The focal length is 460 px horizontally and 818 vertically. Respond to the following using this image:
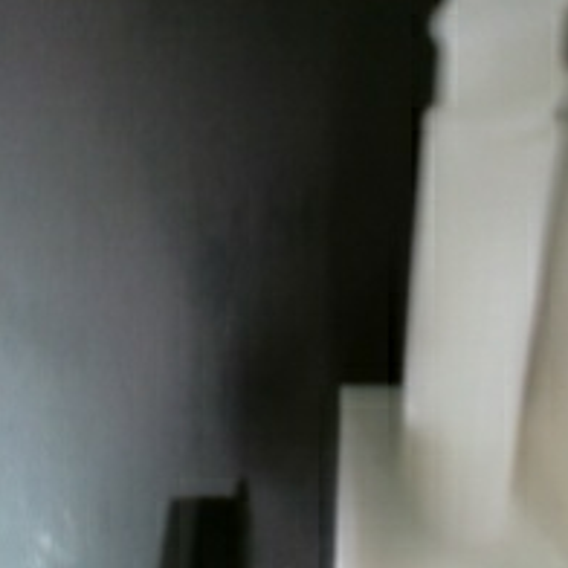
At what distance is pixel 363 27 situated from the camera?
0.069m

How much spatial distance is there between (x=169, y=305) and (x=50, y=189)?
2.2 centimetres

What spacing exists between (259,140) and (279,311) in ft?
0.058

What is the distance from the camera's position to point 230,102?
7.2 centimetres

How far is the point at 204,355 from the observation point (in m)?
0.084

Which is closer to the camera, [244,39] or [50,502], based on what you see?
[244,39]

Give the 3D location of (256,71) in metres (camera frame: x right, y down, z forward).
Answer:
(-0.004, -0.019, 0.071)

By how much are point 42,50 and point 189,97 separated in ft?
0.076

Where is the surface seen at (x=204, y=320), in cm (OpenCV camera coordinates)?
(-1.4, 0.4, 8.2)

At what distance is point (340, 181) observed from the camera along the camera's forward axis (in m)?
0.075

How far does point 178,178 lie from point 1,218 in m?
0.032

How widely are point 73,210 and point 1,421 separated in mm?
32

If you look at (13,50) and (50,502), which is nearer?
(13,50)

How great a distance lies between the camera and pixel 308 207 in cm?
7.6

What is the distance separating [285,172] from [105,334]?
0.122 ft

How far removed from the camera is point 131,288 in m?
0.081

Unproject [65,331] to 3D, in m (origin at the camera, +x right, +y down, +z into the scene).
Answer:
(-0.040, 0.005, 0.084)

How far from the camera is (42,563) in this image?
0.097m

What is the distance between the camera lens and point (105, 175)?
76 millimetres

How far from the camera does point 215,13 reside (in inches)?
2.72
